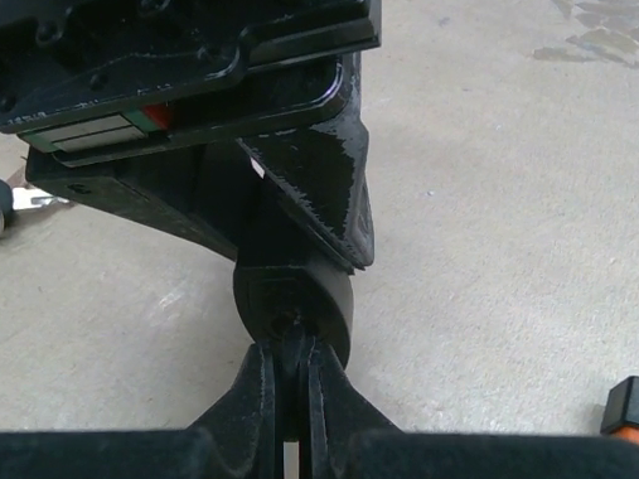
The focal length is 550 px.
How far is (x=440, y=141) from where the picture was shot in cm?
25.1

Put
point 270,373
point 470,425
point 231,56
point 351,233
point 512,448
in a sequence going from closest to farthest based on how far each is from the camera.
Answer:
point 512,448
point 231,56
point 270,373
point 351,233
point 470,425

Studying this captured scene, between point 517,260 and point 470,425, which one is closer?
point 470,425

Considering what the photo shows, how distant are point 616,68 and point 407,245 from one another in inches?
6.87

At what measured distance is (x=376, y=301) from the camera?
196mm

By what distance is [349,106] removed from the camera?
0.092 m

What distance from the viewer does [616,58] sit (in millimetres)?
302

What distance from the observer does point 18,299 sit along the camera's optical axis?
188mm

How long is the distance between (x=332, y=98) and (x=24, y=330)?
149mm

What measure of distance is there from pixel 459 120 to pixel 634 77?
10.7 cm

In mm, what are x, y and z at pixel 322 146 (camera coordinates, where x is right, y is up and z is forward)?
(0, 16, 98)

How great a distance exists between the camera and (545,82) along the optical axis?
0.932ft

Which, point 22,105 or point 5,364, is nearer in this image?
point 22,105

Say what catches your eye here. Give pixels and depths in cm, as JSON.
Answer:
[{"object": "thin black key", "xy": [295, 349], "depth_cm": 13.2}]

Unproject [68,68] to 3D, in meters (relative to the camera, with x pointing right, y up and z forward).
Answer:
(-0.042, 0.028, 0.090)

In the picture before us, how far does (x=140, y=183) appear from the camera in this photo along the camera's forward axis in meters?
0.115

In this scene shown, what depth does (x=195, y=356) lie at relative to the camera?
179 millimetres

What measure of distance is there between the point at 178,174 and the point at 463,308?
0.116m
